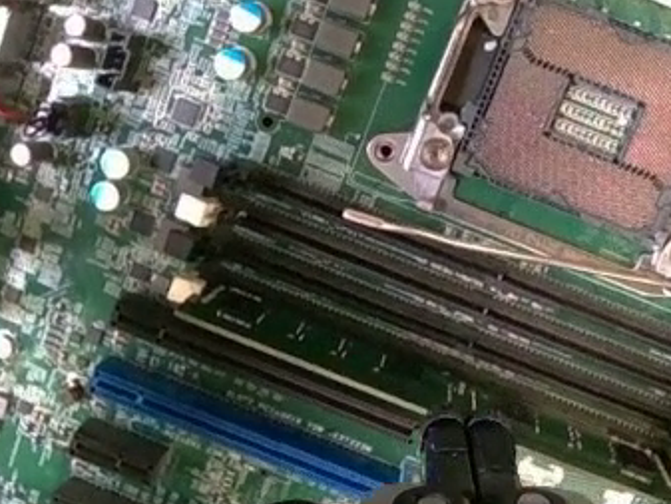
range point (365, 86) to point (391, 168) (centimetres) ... 2.3
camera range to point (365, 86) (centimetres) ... 20.5
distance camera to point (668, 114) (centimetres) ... 19.3
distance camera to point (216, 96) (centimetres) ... 21.2
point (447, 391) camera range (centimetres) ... 20.3
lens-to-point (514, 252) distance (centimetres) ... 19.6
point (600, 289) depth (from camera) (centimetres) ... 20.8
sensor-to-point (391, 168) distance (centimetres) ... 20.7
